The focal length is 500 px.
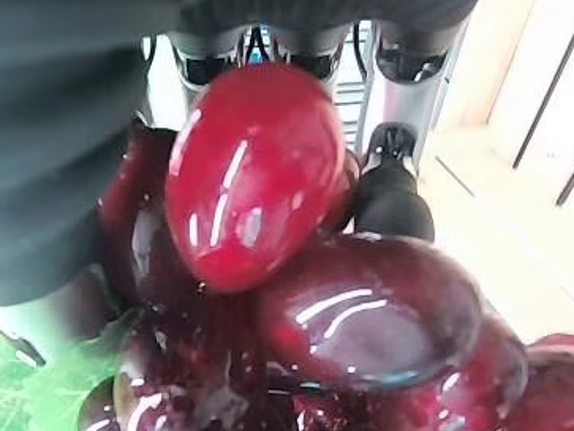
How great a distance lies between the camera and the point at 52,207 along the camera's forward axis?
0.06 m

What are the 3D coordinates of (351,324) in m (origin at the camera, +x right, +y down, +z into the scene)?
(0.009, 0.015, 0.069)

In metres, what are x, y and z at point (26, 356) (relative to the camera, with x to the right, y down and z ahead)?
(-0.046, 0.025, 0.081)

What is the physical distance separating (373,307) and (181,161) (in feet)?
0.12

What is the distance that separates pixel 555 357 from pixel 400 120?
2.86 inches

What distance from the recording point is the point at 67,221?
63 mm

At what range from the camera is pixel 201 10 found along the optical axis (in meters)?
0.08

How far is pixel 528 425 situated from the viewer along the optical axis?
81 millimetres

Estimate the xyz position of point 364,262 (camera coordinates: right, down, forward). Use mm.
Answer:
(11, 7, 72)

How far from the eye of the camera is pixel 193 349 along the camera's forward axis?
0.07 metres

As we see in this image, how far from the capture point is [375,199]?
100mm

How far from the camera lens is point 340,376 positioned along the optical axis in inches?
2.77

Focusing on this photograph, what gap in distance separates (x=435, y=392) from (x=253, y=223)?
1.46 inches

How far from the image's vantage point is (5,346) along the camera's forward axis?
0.322ft

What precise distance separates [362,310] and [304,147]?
0.080 feet

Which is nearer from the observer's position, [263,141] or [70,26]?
[70,26]

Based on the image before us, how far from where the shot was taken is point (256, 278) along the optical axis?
0.08 meters

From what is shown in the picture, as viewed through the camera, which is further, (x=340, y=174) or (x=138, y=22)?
(x=340, y=174)
